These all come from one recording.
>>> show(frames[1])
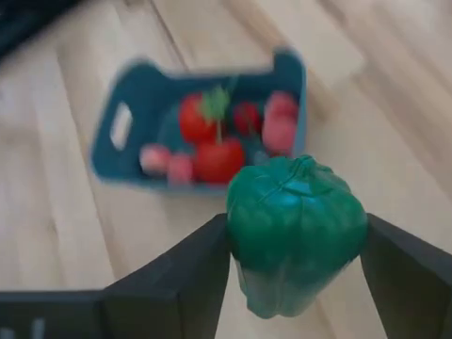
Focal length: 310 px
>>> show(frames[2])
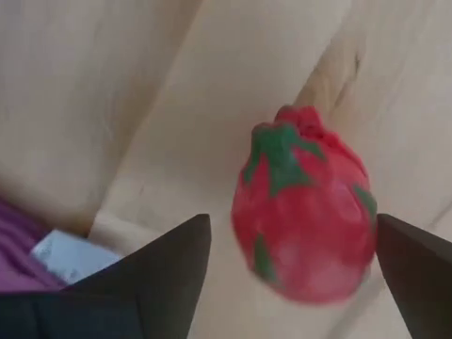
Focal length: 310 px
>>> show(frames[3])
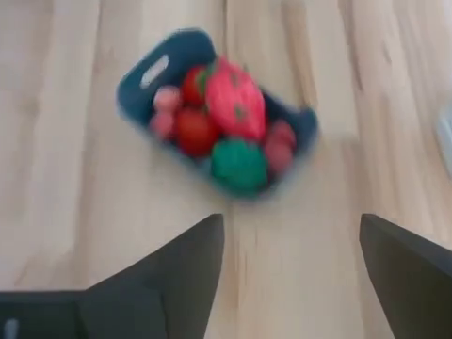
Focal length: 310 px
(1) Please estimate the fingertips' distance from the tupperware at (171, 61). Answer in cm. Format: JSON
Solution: {"result_cm": 21.9}
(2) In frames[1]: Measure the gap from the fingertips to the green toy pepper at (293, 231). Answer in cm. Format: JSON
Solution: {"result_cm": 2.5}
